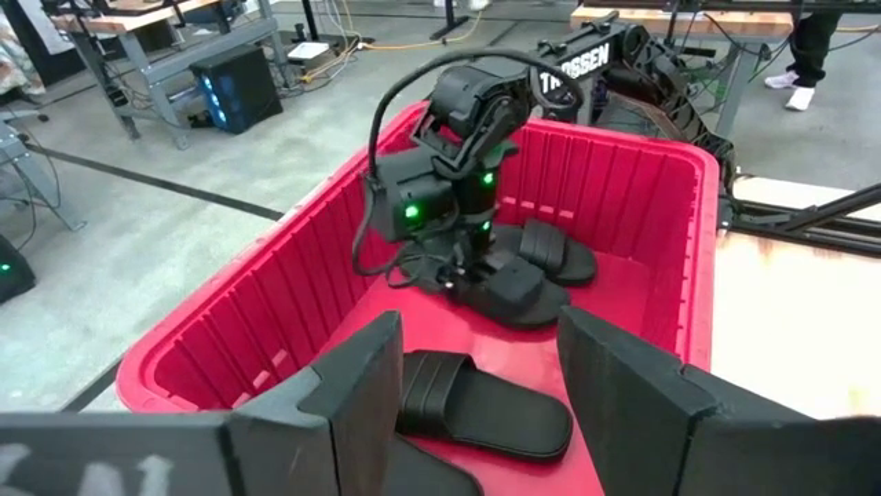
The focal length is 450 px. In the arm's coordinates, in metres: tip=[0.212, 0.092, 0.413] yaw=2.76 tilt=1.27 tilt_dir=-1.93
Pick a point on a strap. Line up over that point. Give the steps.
Strap: pixel (432, 367)
Spot straight below the gripper: below the image
Offset right in the image ≈ -0.050 m
Offset up in the image ≈ 0.258 m
Image right, in the arm's axes = (cos(yaw), sin(yaw)) = (cos(2.76), sin(2.76)) = (-0.928, 0.372)
Image up, in the arm's axes = (-sin(yaw), cos(yaw)) = (-0.372, -0.928)
Move = offset right · image right + offset up · image up = -0.050 · (-0.928, 0.372) + 0.258 · (-0.372, -0.928) = (-0.050, -0.258) m
Target = tip + move = (0.212, 0.092) + (-0.050, -0.258) = (0.162, -0.166) m
Distance to move = √((-0.050)² + (-0.258)²) = 0.263 m
Already lined up (within 0.02 m)? 0.263 ≥ 0.02, so no
